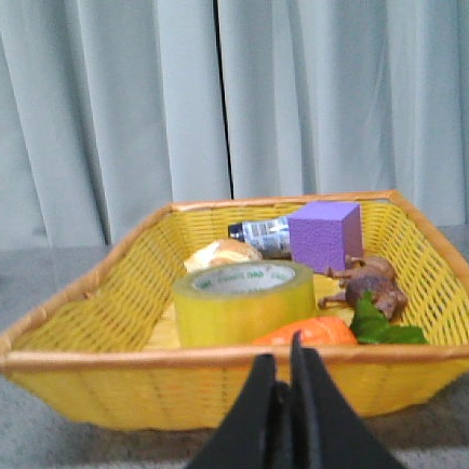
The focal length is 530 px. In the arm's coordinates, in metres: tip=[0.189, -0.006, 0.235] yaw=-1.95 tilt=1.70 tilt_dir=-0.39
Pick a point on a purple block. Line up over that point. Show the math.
Purple block: pixel (324, 235)
Where the gripper would land: below the picture
Error right in the picture ≈ 0.035 m
Error up in the picture ≈ 0.419 m
Picture right, in the arm's axes = (cos(yaw), sin(yaw)) = (cos(-1.95), sin(-1.95)) = (-0.370, -0.929)
Picture up, in the arm's axes = (-sin(yaw), cos(yaw)) = (0.929, -0.370)
Move = error right × picture right + error up × picture up = 0.035 × (-0.370, -0.929) + 0.419 × (0.929, -0.370) = (0.376, -0.188) m
Goal = tip + move = (0.189, -0.006) + (0.376, -0.188) = (0.565, -0.194) m
Length of the move = √(0.376² + (-0.188)²) = 0.420 m
Lined up before the move (within 0.02 m)? 0.420 ≥ 0.02, so no
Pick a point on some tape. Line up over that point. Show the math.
Tape: pixel (243, 299)
Where the gripper would land: below the picture
Error right in the picture ≈ -0.034 m
Error up in the picture ≈ 0.243 m
Picture right, in the arm's axes = (cos(yaw), sin(yaw)) = (cos(-1.95), sin(-1.95)) = (-0.370, -0.929)
Picture up, in the arm's axes = (-sin(yaw), cos(yaw)) = (0.929, -0.370)
Move = error right × picture right + error up × picture up = -0.034 × (-0.370, -0.929) + 0.243 × (0.929, -0.370) = (0.238, -0.058) m
Goal = tip + move = (0.189, -0.006) + (0.238, -0.058) = (0.427, -0.064) m
Length of the move = √(0.238² + (-0.058)²) = 0.245 m
Lined up before the move (within 0.02 m)? 0.245 ≥ 0.02, so no
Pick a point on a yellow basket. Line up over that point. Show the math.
Yellow basket: pixel (75, 374)
Where the gripper would land: below the picture
Error right in the picture ≈ -0.118 m
Error up in the picture ≈ 0.154 m
Picture right, in the arm's axes = (cos(yaw), sin(yaw)) = (cos(-1.95), sin(-1.95)) = (-0.370, -0.929)
Picture up, in the arm's axes = (-sin(yaw), cos(yaw)) = (0.929, -0.370)
Move = error right × picture right + error up × picture up = -0.118 × (-0.370, -0.929) + 0.154 × (0.929, -0.370) = (0.187, 0.053) m
Goal = tip + move = (0.189, -0.006) + (0.187, 0.053) = (0.376, 0.047) m
Length of the move = √(0.187² + 0.053²) = 0.194 m
Lined up before the move (within 0.02 m)? 0.194 ≥ 0.02, so no
